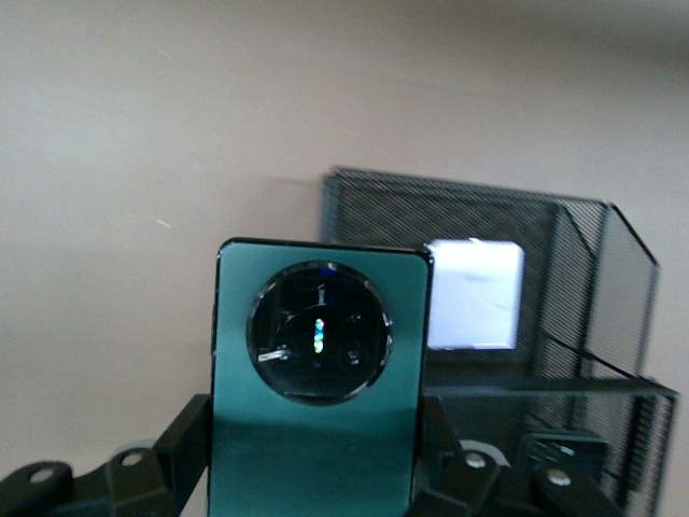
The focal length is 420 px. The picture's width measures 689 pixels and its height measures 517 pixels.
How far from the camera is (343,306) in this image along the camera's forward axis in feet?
0.444

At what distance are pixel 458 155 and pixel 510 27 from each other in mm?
132

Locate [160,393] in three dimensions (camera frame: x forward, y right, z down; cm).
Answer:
(37.0, -16.7, 11.9)

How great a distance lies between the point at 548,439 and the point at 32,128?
0.456m

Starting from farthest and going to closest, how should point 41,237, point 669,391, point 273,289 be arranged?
1. point 41,237
2. point 669,391
3. point 273,289

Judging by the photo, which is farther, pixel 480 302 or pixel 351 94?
pixel 351 94

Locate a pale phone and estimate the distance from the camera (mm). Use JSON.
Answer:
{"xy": [475, 293], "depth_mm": 327}

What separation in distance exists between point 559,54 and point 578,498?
1.422 ft

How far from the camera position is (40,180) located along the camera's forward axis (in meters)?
0.334

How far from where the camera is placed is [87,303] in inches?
13.80

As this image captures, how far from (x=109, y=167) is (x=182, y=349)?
166 mm

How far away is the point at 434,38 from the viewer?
1.252ft

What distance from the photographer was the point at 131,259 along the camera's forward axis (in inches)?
13.91

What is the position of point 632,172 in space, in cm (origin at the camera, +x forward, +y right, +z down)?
(43.6, 30.2, -9.2)

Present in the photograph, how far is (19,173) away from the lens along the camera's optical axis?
13.02 inches

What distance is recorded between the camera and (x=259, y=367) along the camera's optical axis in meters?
0.136

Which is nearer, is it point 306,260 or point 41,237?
point 306,260

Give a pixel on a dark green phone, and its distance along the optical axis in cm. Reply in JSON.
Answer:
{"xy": [319, 377], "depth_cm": 13.7}

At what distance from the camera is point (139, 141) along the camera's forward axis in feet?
1.130
